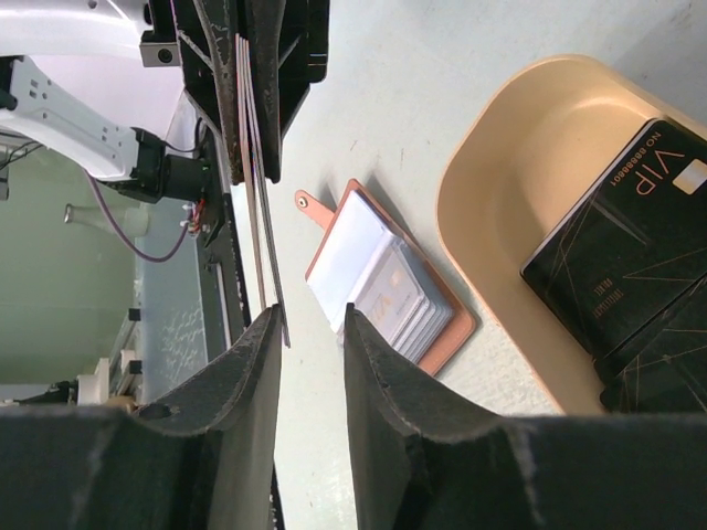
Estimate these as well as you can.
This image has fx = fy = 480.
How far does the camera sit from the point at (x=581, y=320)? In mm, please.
About 212 millimeters.
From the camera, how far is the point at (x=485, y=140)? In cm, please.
About 24.0 centimeters.
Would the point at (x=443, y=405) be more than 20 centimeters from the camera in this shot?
No.
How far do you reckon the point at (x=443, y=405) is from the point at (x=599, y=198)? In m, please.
About 0.168 meters.
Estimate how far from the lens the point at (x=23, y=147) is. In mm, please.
About 915 millimeters.
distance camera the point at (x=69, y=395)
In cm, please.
About 111.4 centimeters.
